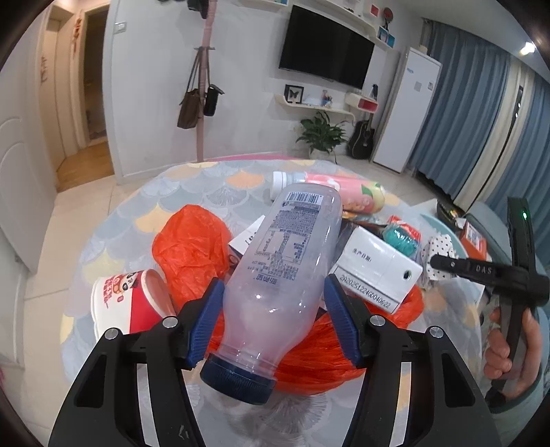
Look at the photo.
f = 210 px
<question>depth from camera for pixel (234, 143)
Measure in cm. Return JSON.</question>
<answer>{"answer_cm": 172.7}</answer>
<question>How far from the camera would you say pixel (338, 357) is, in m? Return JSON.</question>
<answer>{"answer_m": 0.118}</answer>
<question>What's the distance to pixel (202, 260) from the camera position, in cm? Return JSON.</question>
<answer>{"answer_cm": 15.7}</answer>
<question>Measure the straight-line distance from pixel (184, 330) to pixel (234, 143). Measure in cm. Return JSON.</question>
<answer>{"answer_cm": 185.6}</answer>
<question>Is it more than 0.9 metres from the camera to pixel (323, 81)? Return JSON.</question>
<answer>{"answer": true}</answer>
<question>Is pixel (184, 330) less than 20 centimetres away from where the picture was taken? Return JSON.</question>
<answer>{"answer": true}</answer>
